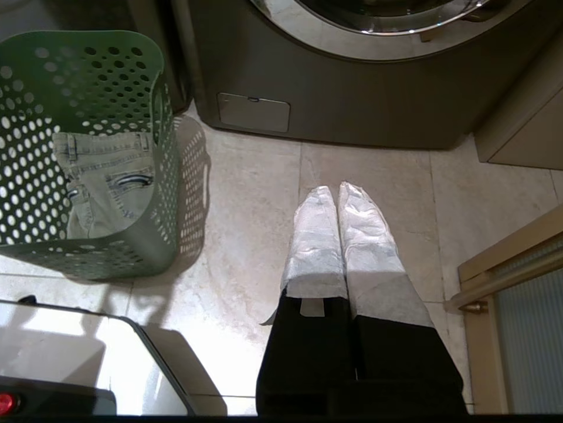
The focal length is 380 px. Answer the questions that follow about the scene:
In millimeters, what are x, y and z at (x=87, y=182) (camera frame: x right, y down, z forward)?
(-380, -57, 767)

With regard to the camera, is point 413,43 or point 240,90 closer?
point 413,43

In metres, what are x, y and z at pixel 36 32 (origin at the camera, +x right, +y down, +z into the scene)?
(-0.406, -0.298, 0.650)

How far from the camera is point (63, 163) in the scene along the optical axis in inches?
30.04

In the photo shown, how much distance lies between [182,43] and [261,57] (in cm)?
15.5

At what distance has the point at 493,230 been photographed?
879mm

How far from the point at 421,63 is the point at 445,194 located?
35.6 centimetres

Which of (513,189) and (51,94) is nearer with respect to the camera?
(51,94)

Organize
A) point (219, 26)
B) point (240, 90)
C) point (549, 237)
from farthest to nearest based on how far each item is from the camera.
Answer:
point (240, 90) > point (219, 26) > point (549, 237)

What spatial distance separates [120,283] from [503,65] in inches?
33.96

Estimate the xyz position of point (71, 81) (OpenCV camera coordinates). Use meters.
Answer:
(-0.398, -0.246, 0.739)

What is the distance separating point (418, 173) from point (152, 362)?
726 millimetres

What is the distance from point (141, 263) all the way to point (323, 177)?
452 mm

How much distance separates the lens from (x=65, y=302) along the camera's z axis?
77.7 centimetres

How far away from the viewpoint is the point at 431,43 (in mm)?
630

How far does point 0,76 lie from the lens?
64.7cm

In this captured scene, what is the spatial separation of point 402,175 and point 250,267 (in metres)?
0.435

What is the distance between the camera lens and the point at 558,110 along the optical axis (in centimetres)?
74.1

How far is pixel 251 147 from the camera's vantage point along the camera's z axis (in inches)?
36.84

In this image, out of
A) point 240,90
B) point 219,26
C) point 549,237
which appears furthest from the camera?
point 240,90

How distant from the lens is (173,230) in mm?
752

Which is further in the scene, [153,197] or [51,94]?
[51,94]

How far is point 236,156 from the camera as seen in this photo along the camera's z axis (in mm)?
924
